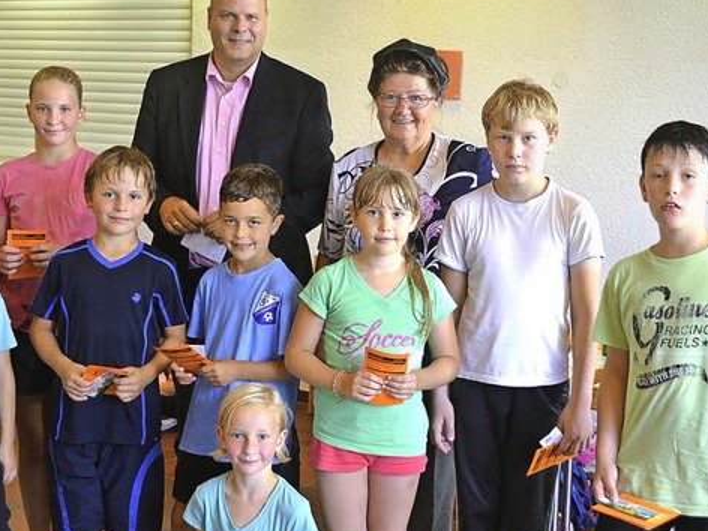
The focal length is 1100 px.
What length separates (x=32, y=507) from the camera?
3.59 metres

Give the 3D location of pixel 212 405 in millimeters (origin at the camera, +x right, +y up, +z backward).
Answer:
(-401, -397, -3112)

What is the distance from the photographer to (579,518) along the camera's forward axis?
174 inches

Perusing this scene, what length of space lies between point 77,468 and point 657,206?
1.76 metres

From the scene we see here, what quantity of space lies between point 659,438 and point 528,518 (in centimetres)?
52

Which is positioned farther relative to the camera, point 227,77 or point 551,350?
point 227,77

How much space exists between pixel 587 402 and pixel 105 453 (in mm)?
1384

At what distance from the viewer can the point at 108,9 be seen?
771 cm

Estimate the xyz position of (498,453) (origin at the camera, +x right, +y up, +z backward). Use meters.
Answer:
(0.39, -0.51, -2.99)

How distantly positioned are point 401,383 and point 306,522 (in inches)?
16.3

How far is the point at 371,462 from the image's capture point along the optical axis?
9.55 ft

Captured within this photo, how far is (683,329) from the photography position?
2555mm

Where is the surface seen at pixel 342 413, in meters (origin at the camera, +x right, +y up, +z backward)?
(-0.03, -0.39, -2.91)

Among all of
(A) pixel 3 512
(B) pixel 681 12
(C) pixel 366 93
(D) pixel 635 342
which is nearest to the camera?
(D) pixel 635 342

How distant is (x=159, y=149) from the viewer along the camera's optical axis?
11.8ft

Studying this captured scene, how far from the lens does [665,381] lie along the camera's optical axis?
2586 mm

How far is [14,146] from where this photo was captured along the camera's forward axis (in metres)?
8.43

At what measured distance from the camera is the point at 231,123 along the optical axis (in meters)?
3.52

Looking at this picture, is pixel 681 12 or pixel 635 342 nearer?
pixel 635 342

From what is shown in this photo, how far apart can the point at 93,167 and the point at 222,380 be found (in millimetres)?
728

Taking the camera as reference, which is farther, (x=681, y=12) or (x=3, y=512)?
(x=681, y=12)

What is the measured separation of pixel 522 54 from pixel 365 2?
108 centimetres

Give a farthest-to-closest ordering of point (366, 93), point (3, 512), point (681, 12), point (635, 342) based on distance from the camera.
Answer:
point (366, 93)
point (681, 12)
point (3, 512)
point (635, 342)
